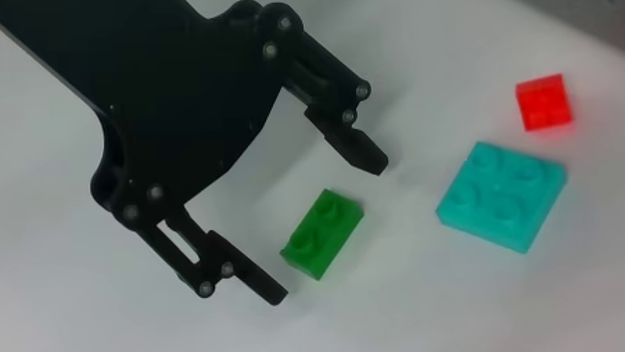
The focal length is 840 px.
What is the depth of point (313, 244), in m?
0.308
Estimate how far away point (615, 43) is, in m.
0.290
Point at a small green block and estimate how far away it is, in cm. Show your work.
Position in the image: (323, 229)
Opposite edges: (298, 268), (346, 197)
Size in the image = √((346 - 298)² + (268 - 197)²) = 86 px
Physical size ≈ 3.2 cm
Depth = focal length × physical size / size in the image = 840 × 3.2 / 86 = 31.3 cm
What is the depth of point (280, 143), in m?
0.355
